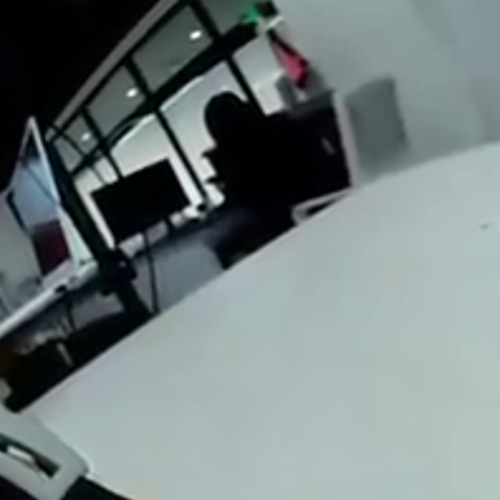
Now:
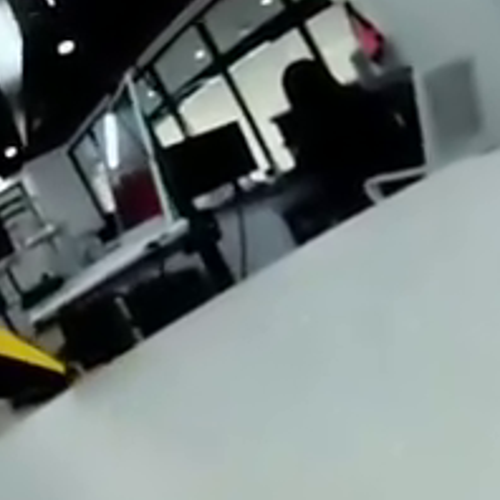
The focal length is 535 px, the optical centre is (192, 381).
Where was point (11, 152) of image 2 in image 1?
out of view
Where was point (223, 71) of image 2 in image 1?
[155, 110]
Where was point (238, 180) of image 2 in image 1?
[171, 217]
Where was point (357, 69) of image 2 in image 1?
[283, 97]
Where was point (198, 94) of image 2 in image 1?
[131, 134]
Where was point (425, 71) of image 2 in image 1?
[346, 94]
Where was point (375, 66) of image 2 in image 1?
[299, 93]
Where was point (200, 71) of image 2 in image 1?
[133, 111]
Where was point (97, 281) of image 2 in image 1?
[8, 328]
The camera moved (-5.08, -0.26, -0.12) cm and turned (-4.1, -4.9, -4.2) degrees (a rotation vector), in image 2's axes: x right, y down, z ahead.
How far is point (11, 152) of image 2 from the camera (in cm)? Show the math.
Same point in image 1: out of view, so can't triangulate
Depth ≈ 450.7 cm
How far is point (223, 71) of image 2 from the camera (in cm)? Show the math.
Same point in image 1: (155, 110)
Lens distortion: too large to triangulate
Depth ≈ 370.0 cm
